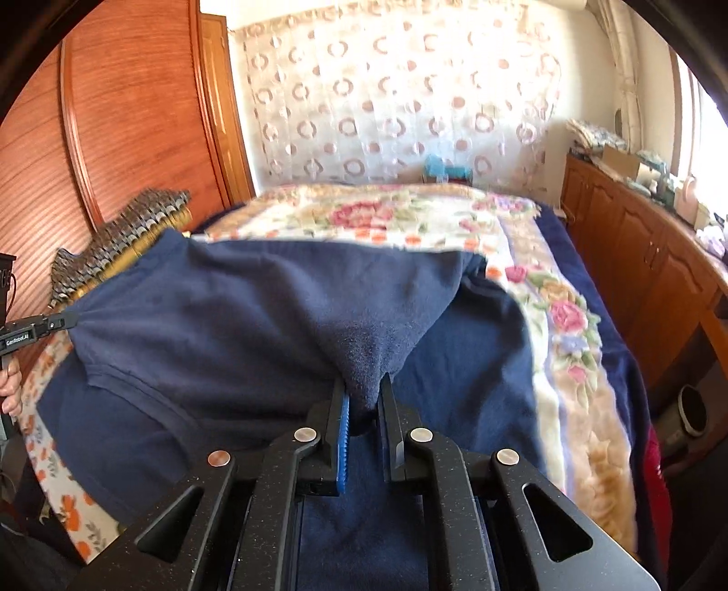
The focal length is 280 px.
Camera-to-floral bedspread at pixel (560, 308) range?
Approx. 0.583m
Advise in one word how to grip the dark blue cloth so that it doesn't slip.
Firmly
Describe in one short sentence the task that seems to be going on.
Two grippers seem to be folding or spreading out a dark blue garment or cloth.
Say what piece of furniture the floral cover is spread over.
The floral cover is spread over a bed.
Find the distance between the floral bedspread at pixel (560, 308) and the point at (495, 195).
Approx. 0.799m
